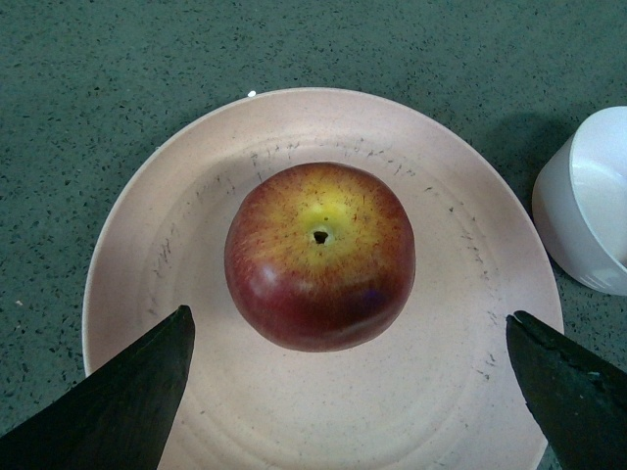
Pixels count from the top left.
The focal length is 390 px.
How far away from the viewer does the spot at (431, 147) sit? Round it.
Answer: Depth: 0.23 metres.
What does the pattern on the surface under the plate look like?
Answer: It is speckled with small dark and light flecks.
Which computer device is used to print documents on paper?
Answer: A printer
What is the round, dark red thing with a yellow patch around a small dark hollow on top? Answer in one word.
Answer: Apple
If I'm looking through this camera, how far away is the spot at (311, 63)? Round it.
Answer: The spot at (311, 63) sits about 0.25 metres away.
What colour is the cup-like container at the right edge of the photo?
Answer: White
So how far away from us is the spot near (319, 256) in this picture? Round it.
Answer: It's roughly 0.13 metres from the lens.
